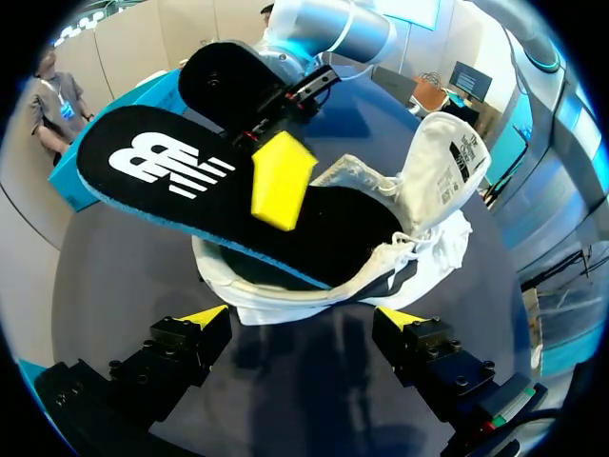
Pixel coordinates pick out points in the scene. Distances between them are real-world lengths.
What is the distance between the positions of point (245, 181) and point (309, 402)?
201 millimetres

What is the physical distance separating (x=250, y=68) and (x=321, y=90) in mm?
55

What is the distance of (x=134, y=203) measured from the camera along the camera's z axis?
4.8cm

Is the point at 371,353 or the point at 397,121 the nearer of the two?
the point at 371,353

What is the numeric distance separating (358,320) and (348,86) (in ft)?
2.16

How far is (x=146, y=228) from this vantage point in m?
0.24

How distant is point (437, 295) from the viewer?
19.8 centimetres

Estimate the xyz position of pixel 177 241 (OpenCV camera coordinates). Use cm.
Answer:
(-16.7, 1.1, 23.1)

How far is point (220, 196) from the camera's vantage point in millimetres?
74

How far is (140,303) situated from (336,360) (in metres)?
0.25

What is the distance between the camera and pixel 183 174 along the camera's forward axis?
63mm

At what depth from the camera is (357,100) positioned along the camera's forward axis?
446 mm

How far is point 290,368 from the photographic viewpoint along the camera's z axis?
0.16 m

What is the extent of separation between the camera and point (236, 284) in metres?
0.12

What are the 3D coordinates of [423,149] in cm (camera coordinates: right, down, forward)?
(8.8, -6.1, 11.8)

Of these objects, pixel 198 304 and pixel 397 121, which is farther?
pixel 397 121

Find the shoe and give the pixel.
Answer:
(419, 205)

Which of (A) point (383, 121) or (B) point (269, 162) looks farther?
(A) point (383, 121)
